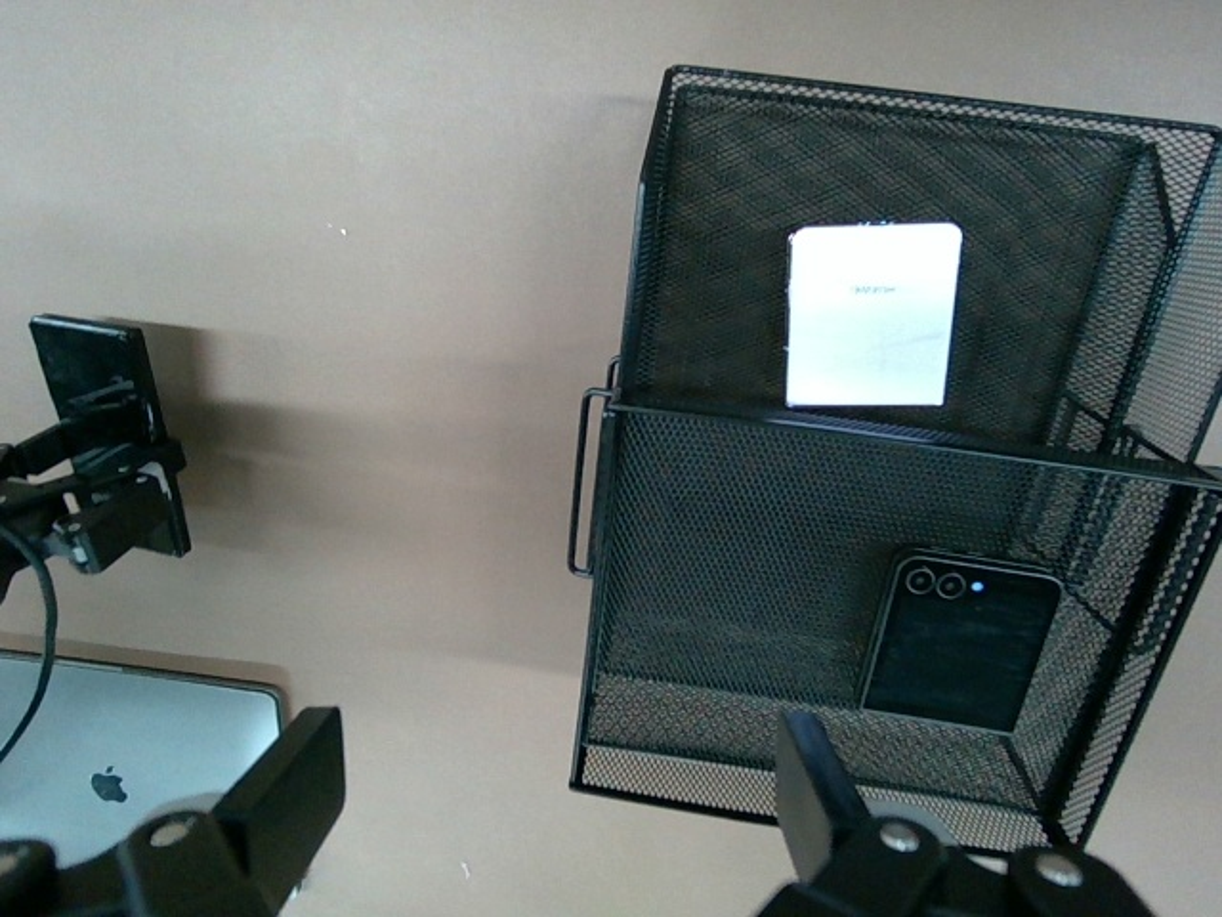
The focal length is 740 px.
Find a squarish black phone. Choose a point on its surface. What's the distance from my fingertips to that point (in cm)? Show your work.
Where the fingertips would meet: pixel (566, 730), depth ≈ 16.4 cm
Squarish black phone: pixel (953, 640), depth ≈ 33.3 cm
Ahead = object depth − fingertip depth = 33.3 − 16.4 = 16.9 cm
Right of the fingertips ≈ 16.4 cm
Down from the fingertips ≈ 2.2 cm
Distance = √(ahead² + right² + down²) = √(16.9² + 16.4² + 2.2²) = 23.7 cm
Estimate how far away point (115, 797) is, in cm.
59.9
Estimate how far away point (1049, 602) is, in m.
0.320
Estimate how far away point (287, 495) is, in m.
0.499
